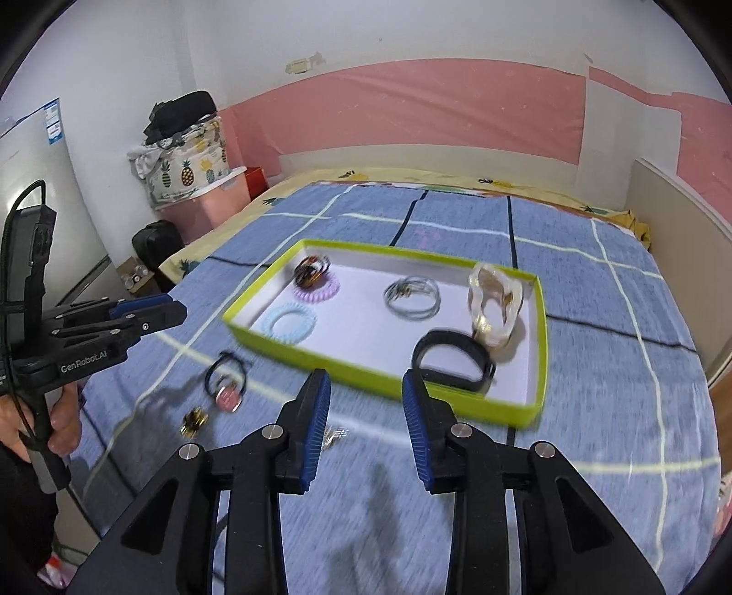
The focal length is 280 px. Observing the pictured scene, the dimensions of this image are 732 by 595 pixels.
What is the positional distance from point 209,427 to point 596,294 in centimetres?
43.4

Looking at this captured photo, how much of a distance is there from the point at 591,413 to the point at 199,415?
326mm

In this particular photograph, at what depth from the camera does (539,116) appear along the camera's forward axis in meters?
0.863

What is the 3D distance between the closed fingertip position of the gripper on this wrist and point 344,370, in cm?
7.3

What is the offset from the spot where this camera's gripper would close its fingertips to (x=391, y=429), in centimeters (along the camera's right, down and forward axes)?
(1.8, 5.0, 5.6)

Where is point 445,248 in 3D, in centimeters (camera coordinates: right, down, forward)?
(10.6, -7.7, 35.4)

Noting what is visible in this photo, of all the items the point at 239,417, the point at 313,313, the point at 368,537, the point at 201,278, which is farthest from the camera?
the point at 201,278

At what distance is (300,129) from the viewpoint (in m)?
1.408

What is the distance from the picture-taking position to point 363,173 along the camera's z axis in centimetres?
142.5

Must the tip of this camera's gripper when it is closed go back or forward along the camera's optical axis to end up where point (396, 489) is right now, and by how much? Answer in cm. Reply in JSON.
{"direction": "forward", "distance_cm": 2.4}

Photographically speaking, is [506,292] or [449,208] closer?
[506,292]

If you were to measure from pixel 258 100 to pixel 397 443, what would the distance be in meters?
1.964

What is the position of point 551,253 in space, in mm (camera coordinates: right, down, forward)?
(260, -74, 323)

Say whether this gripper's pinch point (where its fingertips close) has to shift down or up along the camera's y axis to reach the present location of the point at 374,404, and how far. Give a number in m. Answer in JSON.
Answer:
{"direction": "down", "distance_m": 0.036}

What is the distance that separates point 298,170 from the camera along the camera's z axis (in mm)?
1616

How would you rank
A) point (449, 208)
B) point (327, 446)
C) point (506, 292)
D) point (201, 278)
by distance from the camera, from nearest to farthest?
point (327, 446) < point (506, 292) < point (201, 278) < point (449, 208)

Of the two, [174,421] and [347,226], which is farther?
[347,226]

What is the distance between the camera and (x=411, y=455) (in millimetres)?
169

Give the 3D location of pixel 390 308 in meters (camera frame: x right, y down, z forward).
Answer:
(0.026, 0.001, 0.273)

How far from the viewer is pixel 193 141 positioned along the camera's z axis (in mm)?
1005

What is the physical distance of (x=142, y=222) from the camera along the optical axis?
125.3cm

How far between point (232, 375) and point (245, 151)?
198.0cm

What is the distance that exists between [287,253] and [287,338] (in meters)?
0.113

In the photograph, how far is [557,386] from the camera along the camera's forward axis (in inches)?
7.37

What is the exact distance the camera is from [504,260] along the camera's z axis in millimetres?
320

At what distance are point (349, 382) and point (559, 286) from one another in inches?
10.46

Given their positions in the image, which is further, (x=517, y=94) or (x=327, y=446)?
(x=517, y=94)
